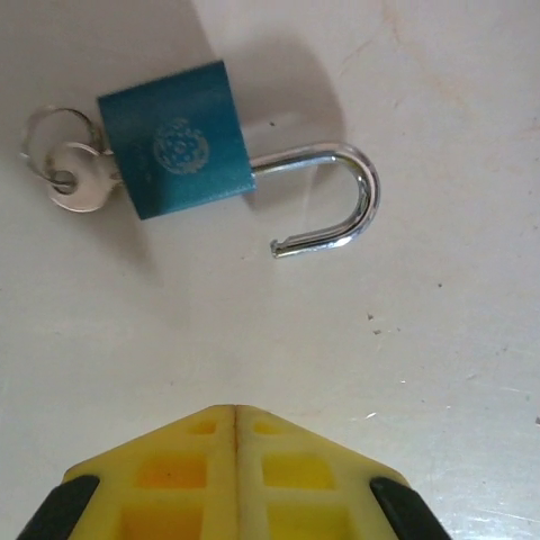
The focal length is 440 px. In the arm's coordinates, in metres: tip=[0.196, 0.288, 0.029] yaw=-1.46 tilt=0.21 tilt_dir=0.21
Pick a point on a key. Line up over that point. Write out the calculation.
Key: pixel (82, 187)
Going straight down, the gripper lands at: (235, 397)
Error right in the image ~ -0.033 m
Error up in the image ~ 0.050 m
Image right, in the arm's axes = (cos(yaw), sin(yaw)) = (cos(-1.46), sin(-1.46)) = (0.111, -0.994)
Image up, in the arm's axes = (-sin(yaw), cos(yaw)) = (0.994, 0.111)
Move = error right * image right + error up * image up = -0.033 * (0.111, -0.994) + 0.050 * (0.994, 0.111) = (0.046, 0.038) m
Goal = tip + move = (0.196, 0.288) + (0.046, 0.038) = (0.242, 0.326) m
Length of the move = sqrt(0.046**2 + 0.038**2) = 0.060 m
Lined up already (within 0.02 m)? 0.060 >= 0.02, so no
